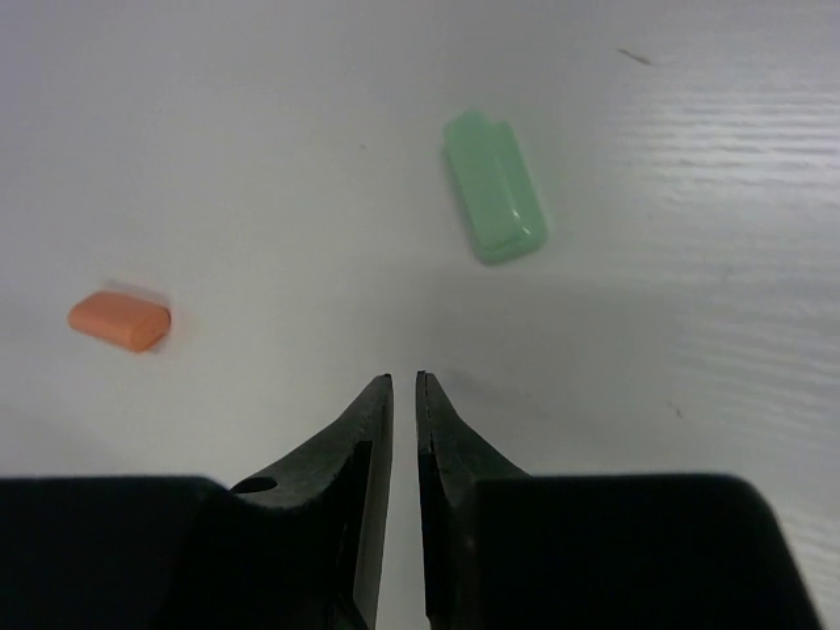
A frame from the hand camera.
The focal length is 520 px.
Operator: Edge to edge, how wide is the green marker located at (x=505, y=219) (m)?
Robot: About 0.022 meters.
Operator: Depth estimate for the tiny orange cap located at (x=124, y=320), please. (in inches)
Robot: About 8.8 inches.
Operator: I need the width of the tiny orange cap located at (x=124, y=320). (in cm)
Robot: About 2.2 centimeters.
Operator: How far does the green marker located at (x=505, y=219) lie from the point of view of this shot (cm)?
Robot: About 16.8 centimeters.
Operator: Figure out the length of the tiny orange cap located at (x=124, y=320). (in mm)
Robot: About 43 millimeters.
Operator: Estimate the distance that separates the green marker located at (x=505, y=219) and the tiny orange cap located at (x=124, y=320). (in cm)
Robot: About 16.9 centimeters.
